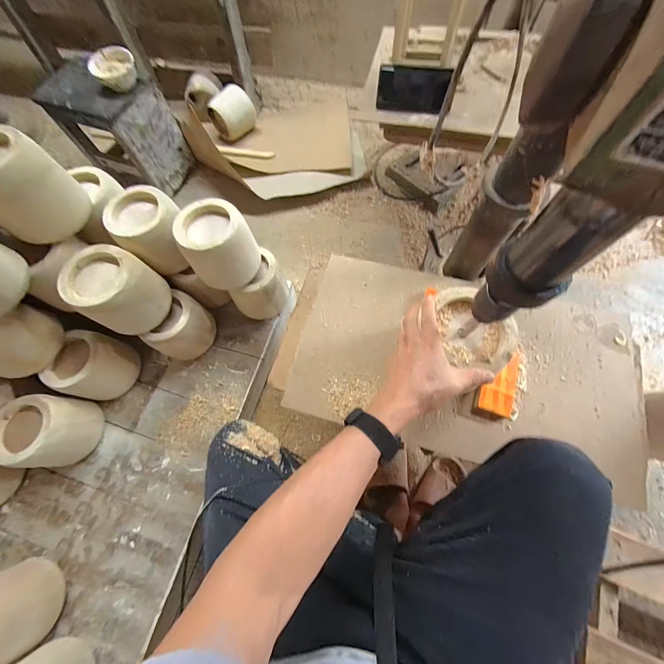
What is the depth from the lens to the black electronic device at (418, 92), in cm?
61.0
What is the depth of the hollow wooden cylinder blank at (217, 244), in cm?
57.4
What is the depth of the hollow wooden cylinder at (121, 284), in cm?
54.9
